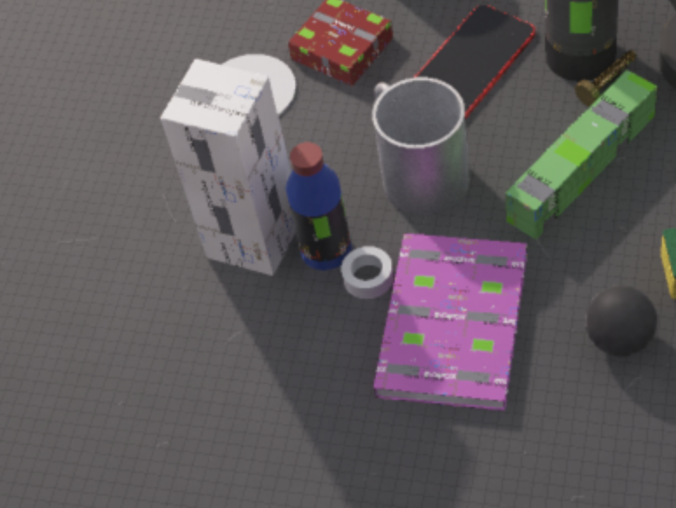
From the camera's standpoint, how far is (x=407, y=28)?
1.693 meters

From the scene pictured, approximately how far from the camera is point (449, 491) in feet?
4.449

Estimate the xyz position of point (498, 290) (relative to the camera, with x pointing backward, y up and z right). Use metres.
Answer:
(-1.453, -0.035, 0.155)

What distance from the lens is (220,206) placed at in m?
1.449

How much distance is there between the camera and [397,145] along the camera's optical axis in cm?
145.8

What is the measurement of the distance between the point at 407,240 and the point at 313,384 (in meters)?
0.178

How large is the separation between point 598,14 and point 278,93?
355 mm

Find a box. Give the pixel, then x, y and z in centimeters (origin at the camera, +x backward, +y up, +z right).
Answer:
[580, 154], at (-149.9, 9.9, 24.1)

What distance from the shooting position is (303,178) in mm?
1416

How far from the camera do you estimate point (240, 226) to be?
146.4 cm

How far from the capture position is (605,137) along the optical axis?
4.948ft

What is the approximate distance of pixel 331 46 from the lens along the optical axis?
165.2cm

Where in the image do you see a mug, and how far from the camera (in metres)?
(421, 168), 1.478 metres

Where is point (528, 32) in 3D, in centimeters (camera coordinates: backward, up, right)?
(-165.7, 24.3, 20.8)
